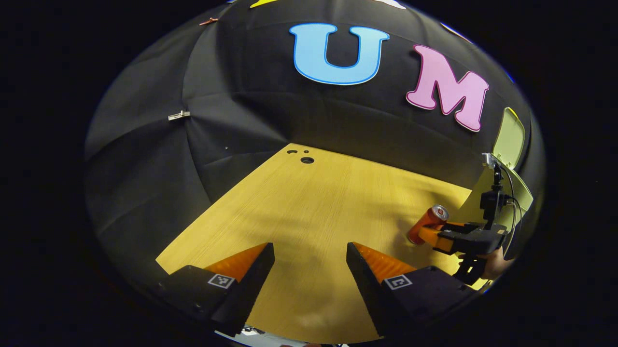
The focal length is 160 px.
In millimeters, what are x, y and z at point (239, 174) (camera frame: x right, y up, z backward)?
(-356, 15, -730)

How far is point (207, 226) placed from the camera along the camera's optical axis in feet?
0.991

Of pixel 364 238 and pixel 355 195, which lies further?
pixel 355 195

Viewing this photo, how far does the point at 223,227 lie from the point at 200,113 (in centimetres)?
54.7

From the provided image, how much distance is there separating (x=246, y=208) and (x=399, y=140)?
589 millimetres

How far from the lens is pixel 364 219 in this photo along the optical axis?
38.0 centimetres

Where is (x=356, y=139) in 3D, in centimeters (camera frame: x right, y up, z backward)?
(18.9, 17.4, -58.2)

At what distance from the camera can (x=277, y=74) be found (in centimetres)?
45.1

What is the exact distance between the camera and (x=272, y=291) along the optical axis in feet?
0.661

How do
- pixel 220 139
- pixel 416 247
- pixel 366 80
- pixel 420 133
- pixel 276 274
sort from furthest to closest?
pixel 220 139
pixel 420 133
pixel 366 80
pixel 416 247
pixel 276 274

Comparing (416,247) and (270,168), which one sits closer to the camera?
(416,247)

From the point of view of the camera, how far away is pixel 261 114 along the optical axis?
59.8 cm

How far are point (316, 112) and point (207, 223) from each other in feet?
1.818

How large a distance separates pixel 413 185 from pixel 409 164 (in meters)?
0.108

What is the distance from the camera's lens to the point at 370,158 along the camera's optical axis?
2.061 feet

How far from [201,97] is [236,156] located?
1.240 ft

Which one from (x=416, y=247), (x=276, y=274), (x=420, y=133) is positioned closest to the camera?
(x=276, y=274)

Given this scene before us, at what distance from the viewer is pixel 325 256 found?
283 mm

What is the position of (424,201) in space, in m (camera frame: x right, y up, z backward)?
(0.435, -0.103, -0.459)

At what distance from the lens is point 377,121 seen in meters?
0.492

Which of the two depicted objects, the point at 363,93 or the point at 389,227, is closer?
the point at 389,227

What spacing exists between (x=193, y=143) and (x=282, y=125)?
1.374ft

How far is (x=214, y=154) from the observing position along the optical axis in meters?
0.618
